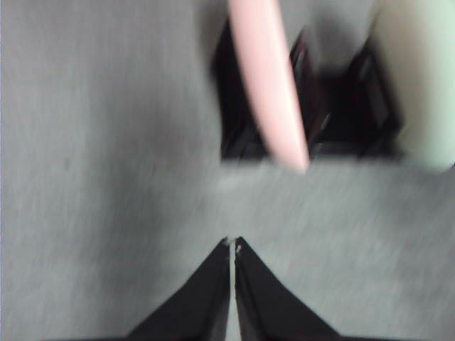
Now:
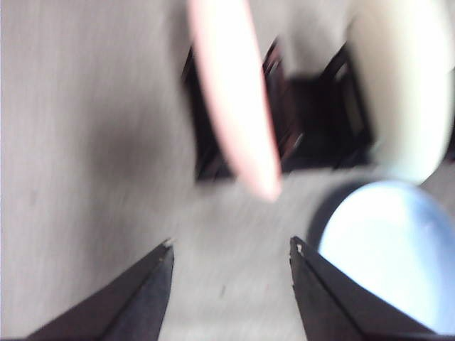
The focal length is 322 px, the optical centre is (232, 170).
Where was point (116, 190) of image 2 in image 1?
[145, 162]
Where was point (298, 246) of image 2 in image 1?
on the gripper
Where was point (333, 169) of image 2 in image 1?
[358, 157]
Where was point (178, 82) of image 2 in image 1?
[205, 71]
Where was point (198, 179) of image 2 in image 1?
[224, 157]
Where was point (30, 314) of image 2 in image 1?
[58, 272]
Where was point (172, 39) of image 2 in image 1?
[201, 33]
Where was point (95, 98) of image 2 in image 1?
[129, 80]
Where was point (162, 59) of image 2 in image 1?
[191, 50]
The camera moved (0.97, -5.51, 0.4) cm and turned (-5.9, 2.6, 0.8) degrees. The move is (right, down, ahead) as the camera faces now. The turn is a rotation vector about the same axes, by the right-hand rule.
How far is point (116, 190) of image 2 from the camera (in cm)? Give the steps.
Same point in image 1: (145, 162)
Lens distortion: small
With the camera's turn undone = (145, 162) rotated by (5.9, -2.6, -0.8) degrees = (128, 130)
Disparity in y = 130 − 190 = -60 px
Pixels from centre = 130 − 170 = -40 px
Depth = (focal length × move down − pixels from centre × move ahead) / disparity = (322 × (-5.51) − (-40) × 0.4) / (-60) = (-1774.22 − (-16)) / (-60) = -1758.22 / (-60) = 29.3 cm
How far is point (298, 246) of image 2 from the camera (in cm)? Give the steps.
Same point in image 1: it moves with the camera, so can't triangulate
Depth by eye ≈ 11.2 cm
